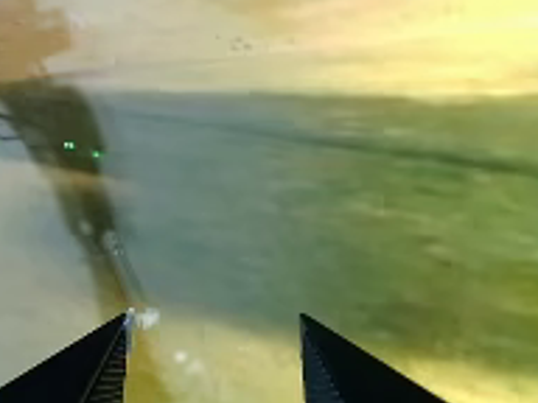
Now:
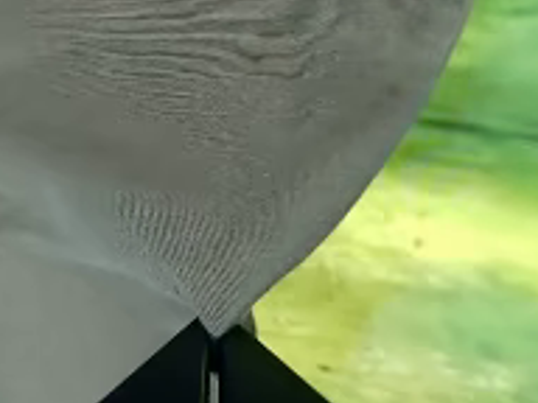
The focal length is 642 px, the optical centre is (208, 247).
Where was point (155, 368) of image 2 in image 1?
on the gripper
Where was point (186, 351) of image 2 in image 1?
on the gripper
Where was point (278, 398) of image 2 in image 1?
on the gripper
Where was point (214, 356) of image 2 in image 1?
on the gripper
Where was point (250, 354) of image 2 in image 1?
on the gripper
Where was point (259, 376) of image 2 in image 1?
on the gripper
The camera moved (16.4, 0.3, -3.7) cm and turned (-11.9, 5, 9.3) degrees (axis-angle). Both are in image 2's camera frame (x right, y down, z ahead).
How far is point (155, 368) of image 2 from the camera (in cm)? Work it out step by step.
In image 1: it moves with the camera, so can't triangulate
Depth by eye ≈ 15.3 cm
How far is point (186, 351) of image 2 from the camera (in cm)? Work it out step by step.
In image 1: it moves with the camera, so can't triangulate
Depth by eye ≈ 16.6 cm
